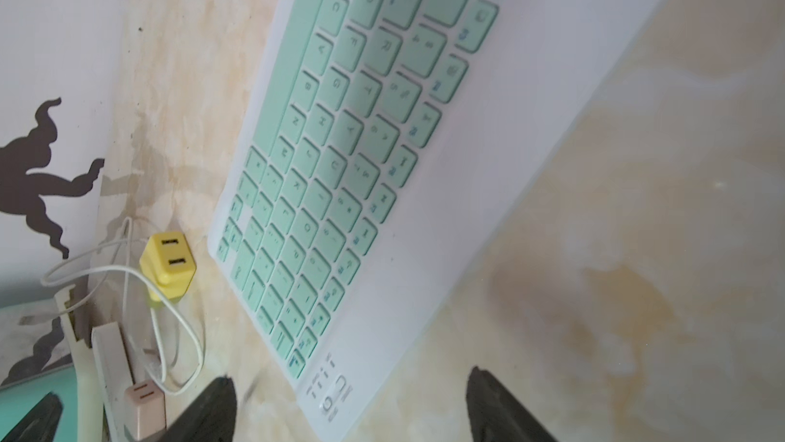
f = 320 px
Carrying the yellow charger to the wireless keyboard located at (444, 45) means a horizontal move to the right in the frame.
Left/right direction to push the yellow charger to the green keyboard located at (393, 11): right.
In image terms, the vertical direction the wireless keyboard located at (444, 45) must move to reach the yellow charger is down.
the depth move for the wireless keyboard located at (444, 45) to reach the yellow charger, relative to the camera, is farther
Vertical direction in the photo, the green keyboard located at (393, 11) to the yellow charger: down.
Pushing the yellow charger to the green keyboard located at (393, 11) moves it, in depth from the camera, closer
